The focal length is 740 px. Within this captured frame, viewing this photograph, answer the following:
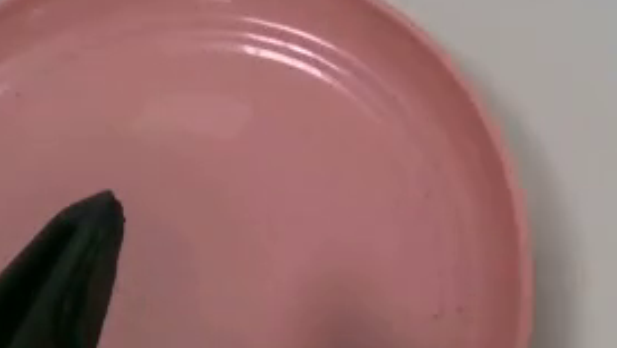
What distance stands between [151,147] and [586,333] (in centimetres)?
11.6

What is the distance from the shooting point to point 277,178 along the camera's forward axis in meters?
0.183

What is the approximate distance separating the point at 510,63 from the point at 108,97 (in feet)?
0.348

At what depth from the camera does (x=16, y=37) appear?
0.652 feet

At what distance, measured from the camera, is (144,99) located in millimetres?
197

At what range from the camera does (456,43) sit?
0.198 meters

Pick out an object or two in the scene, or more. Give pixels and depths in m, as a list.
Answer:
- plate (200,324): 0.174 m

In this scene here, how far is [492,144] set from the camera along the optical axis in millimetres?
156

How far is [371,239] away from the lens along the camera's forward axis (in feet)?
0.554

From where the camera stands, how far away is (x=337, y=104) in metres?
0.180

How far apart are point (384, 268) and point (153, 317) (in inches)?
2.25

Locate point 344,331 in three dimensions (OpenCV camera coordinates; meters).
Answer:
(0.008, 0.036, 0.165)

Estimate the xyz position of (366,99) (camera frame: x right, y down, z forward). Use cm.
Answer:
(1.4, -1.7, 17.6)

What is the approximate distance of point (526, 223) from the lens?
148 mm

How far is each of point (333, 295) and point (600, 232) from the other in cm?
6.4
